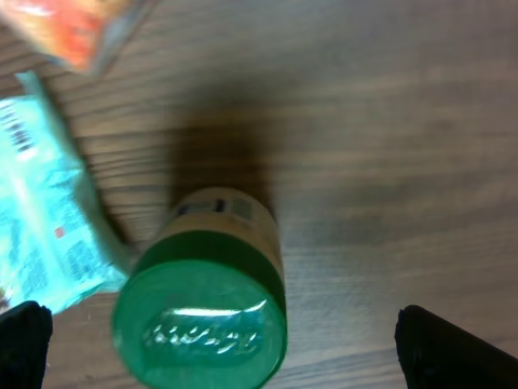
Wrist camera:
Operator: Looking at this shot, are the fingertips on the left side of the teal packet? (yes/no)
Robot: No.
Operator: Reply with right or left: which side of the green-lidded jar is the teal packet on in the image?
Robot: left
